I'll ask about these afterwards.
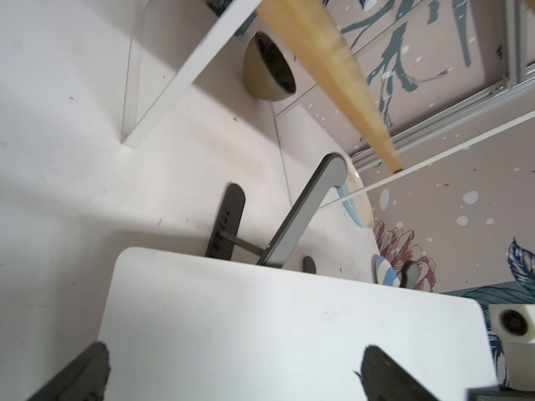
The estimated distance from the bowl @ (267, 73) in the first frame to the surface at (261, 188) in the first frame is 175 mm.
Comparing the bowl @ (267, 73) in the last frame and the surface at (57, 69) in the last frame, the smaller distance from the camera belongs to the surface at (57, 69) in the last frame.
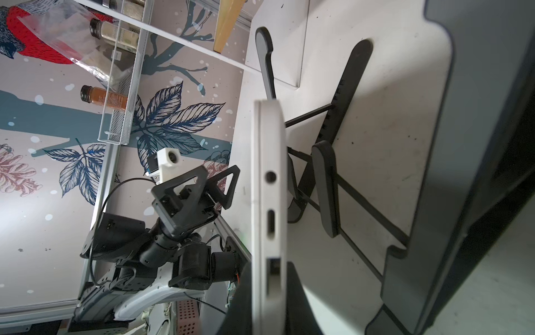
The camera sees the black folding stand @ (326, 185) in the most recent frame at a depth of 169 mm.
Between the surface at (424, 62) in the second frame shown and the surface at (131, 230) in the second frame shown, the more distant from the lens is the surface at (131, 230) in the second frame shown.
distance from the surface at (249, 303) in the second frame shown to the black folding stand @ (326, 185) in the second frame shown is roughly 122 mm
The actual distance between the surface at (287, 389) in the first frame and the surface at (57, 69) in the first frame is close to 279 mm.
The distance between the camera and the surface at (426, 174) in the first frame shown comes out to 818 mm.
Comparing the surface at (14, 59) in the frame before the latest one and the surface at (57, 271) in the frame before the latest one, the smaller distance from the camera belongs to the surface at (57, 271) in the frame before the latest one.
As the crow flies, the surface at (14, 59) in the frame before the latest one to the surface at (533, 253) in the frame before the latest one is 911 mm.
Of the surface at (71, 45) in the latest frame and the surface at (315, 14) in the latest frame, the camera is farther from the surface at (71, 45) in the latest frame.
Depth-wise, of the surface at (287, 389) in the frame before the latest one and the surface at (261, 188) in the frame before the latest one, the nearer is the surface at (287, 389) in the frame before the latest one.
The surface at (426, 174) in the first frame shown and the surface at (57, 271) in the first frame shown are 895 mm apart.
